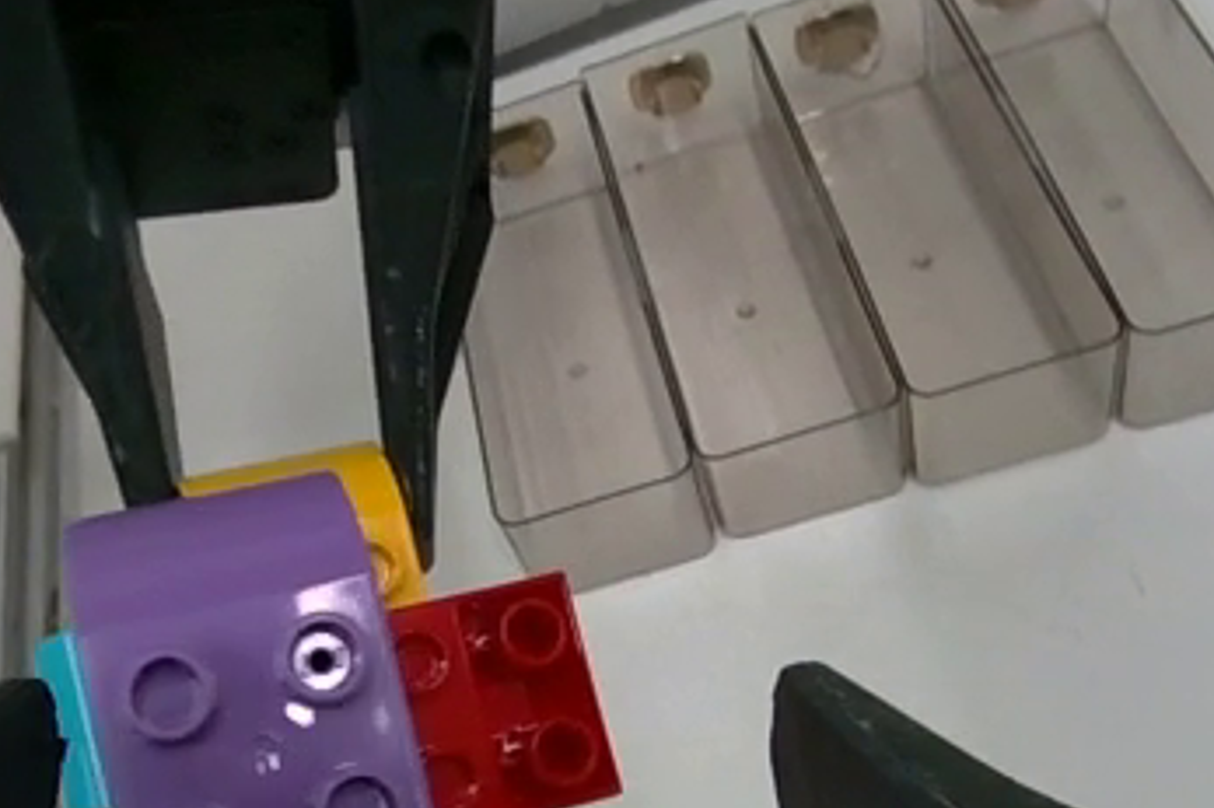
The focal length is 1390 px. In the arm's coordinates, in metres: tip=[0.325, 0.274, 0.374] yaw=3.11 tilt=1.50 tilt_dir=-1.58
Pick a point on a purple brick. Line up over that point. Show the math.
Purple brick: at (250, 711)
Where the gripper would land: (413, 698)
Offset right in the image ~ -0.016 m
Offset up in the image ~ -0.004 m
Image right, in the arm's axes = (cos(yaw), sin(yaw)) = (cos(3.11), sin(3.11)) = (-1.000, 0.032)
Image up, in the arm's axes = (-sin(yaw), cos(yaw)) = (-0.032, -1.000)
Move = offset right * image right + offset up * image up = -0.016 * (-1.000, 0.032) + (-0.004) * (-0.032, -1.000) = (0.016, 0.003) m
Goal = tip + move = (0.325, 0.274) + (0.016, 0.003) = (0.341, 0.277) m
Length of the move = sqrt(0.016**2 + 0.003**2) = 0.016 m
Lined up before the move (within 0.02 m)? 0.016 < 0.02, so yes
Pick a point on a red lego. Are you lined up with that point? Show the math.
Red lego: at (505, 711)
Where the gripper would land: (413, 698)
Offset right in the image ~ 0.001 m
Offset up in the image ~ 0.016 m
Image right, in the arm's axes = (cos(yaw), sin(yaw)) = (cos(3.11), sin(3.11)) = (-1.000, 0.032)
Image up, in the arm's axes = (-sin(yaw), cos(yaw)) = (-0.032, -1.000)
Move = offset right * image right + offset up * image up = 0.001 * (-1.000, 0.032) + 0.016 * (-0.032, -1.000) = (-0.002, -0.016) m
Goal = tip + move = (0.325, 0.274) + (-0.002, -0.016) = (0.323, 0.258) m
Length of the move = sqrt((-0.002)**2 + (-0.016)**2) = 0.016 m
Lined up (within 0.02 m)? 0.016 < 0.02, so yes
